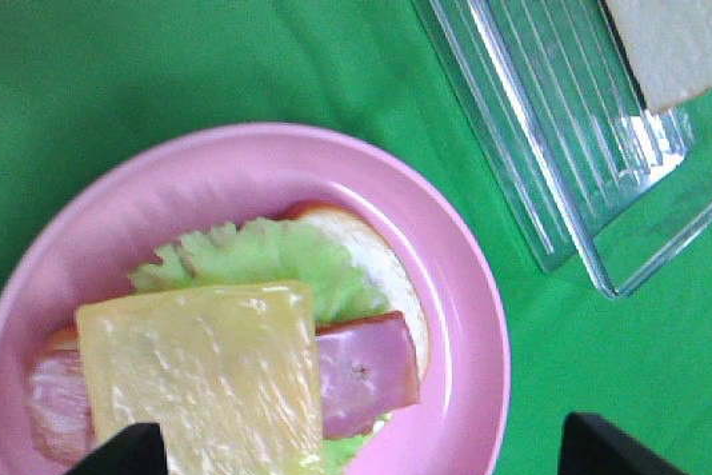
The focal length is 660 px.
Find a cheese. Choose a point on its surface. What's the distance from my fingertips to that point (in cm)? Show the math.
Where the fingertips would meet: at (359, 464), depth ~ 12.1 cm
Cheese: at (212, 363), depth ~ 23.8 cm
Forward = object depth - fingertip depth = 23.8 - 12.1 = 11.7 cm
Right of the fingertips ~ -5.3 cm
Down from the fingertips ~ -0.6 cm
Straight-line distance = sqrt(forward**2 + right**2 + down**2) = sqrt(11.7**2 + (-5.3)**2 + (-0.6)**2) = 12.9 cm
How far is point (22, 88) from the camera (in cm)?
23.2
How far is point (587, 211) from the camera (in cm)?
35.0
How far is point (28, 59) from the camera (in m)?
0.231
